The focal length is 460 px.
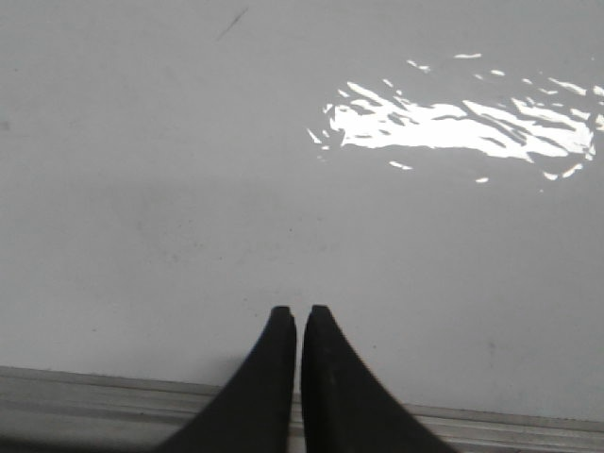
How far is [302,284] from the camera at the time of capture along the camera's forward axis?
169mm

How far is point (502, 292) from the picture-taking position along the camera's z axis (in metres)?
0.169

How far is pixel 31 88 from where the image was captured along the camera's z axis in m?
0.174

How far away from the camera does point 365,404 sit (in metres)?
0.073

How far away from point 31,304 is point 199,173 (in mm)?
73

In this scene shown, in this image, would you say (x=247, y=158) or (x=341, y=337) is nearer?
(x=341, y=337)

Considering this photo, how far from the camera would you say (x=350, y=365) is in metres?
0.085

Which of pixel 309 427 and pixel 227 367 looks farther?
pixel 227 367

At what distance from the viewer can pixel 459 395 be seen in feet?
0.532

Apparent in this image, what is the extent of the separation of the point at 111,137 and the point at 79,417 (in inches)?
3.78

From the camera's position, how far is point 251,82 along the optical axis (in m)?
0.179

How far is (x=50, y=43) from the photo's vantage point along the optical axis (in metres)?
0.175

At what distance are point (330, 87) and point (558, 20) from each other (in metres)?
0.094

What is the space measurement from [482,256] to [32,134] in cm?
17.2

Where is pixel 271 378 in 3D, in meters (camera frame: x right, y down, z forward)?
(-0.005, 0.029, 0.080)

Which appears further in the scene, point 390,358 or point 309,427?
point 390,358

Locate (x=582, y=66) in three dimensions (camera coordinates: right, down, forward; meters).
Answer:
(0.109, -0.055, 0.182)

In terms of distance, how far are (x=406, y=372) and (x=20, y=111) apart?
16.9 cm

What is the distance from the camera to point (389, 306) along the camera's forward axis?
0.167 meters

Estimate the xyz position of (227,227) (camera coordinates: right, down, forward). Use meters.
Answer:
(-0.028, 0.007, 0.172)

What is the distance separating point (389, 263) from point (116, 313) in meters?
0.098
